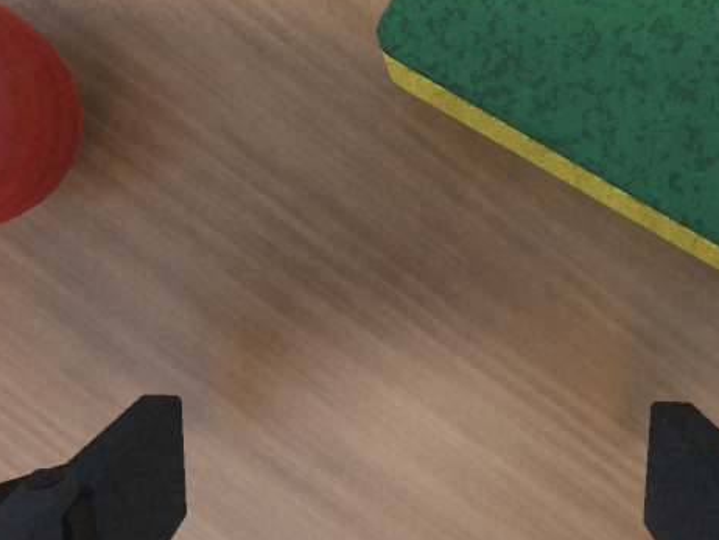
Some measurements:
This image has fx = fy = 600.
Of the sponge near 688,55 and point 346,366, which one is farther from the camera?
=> point 346,366
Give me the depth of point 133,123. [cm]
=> 13.0 centimetres
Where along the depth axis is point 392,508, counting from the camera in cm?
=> 13.8 centimetres
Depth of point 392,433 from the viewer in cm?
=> 13.5 centimetres
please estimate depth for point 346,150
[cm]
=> 12.6 centimetres
